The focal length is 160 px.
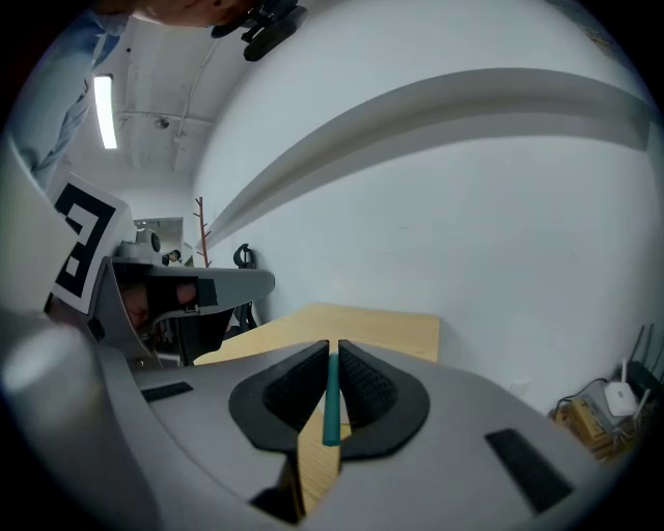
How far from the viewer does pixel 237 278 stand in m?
0.115

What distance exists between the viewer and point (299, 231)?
860 millimetres

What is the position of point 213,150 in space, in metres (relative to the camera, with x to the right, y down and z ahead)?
(-1.459, -1.364, 1.384)

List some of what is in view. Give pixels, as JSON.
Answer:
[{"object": "straw", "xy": [329, 400]}]

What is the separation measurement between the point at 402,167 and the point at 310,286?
720mm

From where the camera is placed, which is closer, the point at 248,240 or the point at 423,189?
the point at 423,189

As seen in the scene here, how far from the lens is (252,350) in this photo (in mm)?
431

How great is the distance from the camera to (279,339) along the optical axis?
1.617 ft

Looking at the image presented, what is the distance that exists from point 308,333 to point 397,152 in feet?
2.458

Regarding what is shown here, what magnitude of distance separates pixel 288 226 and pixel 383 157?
62.8 cm

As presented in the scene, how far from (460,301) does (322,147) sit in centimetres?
85.2

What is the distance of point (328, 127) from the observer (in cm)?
49.6

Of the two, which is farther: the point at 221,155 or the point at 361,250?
the point at 221,155

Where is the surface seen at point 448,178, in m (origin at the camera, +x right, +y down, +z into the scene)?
(0.390, -0.283, 0.419)

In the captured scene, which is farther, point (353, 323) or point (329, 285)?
point (329, 285)

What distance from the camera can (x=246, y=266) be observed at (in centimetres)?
104.6

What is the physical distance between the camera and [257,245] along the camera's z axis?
3.804 ft

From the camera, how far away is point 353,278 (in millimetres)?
698
